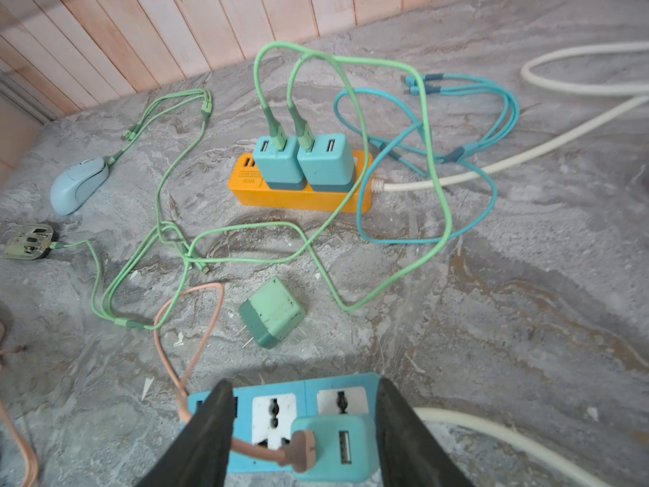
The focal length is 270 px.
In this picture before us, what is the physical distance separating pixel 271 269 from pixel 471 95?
280 millimetres

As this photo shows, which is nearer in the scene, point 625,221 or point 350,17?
point 625,221

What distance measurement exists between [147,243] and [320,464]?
0.325m

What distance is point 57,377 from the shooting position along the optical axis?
29.4 centimetres

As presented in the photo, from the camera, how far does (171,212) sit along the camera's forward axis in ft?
1.179

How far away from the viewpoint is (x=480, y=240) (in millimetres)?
240

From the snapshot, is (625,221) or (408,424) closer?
(408,424)

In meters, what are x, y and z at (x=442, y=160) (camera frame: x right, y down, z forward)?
(0.116, -0.078, 0.279)

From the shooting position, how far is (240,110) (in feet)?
1.360

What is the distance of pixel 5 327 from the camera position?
0.352 meters

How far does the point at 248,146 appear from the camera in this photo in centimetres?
37.4

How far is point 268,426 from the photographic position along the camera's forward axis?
0.192 m

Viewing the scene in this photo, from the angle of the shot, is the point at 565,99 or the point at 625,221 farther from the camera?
the point at 565,99

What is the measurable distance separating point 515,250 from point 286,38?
473 millimetres

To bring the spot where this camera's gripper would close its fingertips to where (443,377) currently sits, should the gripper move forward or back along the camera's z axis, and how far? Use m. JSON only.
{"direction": "forward", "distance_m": 0.110}

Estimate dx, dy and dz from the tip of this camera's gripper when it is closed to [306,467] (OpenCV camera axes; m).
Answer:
(-0.003, 0.053, 0.039)

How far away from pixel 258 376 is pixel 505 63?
1.312 ft

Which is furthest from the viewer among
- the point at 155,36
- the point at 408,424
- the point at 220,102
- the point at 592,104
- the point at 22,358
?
the point at 155,36

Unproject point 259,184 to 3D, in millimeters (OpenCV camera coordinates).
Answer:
(-72, -61, 292)

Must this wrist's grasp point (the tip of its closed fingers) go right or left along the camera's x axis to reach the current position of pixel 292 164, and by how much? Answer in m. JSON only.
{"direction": "left", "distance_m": 0.024}

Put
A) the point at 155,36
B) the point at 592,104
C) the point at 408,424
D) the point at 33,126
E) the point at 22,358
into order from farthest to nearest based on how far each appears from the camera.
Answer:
1. the point at 33,126
2. the point at 155,36
3. the point at 22,358
4. the point at 592,104
5. the point at 408,424

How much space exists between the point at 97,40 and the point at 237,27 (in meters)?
0.277

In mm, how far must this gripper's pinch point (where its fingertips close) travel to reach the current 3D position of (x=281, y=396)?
119

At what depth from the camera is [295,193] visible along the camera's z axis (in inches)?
10.82

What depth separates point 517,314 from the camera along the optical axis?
0.692 ft

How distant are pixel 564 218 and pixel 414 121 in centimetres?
15.9

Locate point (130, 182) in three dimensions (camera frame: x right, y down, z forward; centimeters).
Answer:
(-31.3, -9.2, 41.5)
